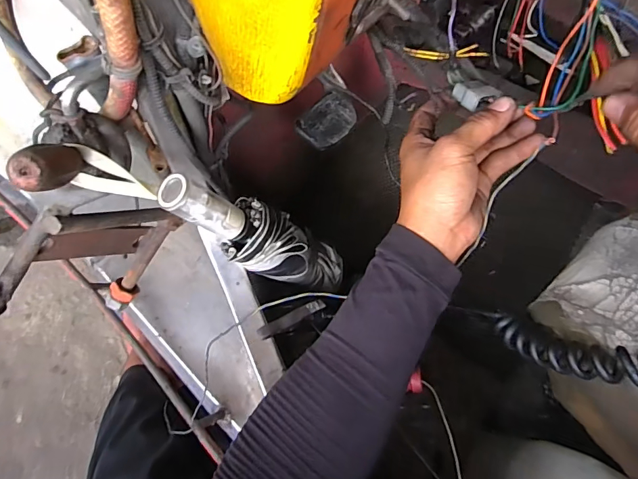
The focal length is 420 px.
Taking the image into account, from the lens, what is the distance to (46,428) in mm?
1099

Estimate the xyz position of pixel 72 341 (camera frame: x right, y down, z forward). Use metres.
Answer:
(-0.713, 0.290, 1.198)

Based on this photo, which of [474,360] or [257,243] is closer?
[257,243]

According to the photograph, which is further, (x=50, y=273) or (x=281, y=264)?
(x=50, y=273)

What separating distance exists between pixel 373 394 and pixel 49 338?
1.216 meters

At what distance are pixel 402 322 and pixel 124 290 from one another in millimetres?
342

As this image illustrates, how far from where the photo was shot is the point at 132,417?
2.160 ft

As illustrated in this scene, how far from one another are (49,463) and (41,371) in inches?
9.09

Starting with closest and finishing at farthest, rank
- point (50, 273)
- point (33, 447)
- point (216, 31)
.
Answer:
point (216, 31)
point (33, 447)
point (50, 273)

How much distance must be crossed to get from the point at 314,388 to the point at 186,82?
0.804ft

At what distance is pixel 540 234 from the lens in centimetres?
75.4

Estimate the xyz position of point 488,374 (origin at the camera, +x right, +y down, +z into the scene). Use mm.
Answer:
(230, 182, 609)

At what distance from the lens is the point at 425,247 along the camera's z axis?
0.323 meters

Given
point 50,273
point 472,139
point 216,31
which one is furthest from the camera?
point 50,273

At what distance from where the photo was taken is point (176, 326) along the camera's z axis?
0.680m

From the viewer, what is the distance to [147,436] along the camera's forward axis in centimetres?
62.2

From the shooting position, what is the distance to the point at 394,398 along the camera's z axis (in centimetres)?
31.7

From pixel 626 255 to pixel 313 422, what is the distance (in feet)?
0.843

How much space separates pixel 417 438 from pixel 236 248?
0.367 m

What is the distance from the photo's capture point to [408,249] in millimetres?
322

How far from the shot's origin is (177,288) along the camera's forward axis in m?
0.721

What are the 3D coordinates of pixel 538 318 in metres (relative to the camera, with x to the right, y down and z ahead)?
(0.174, 0.061, 0.353)

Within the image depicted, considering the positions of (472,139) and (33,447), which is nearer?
(472,139)
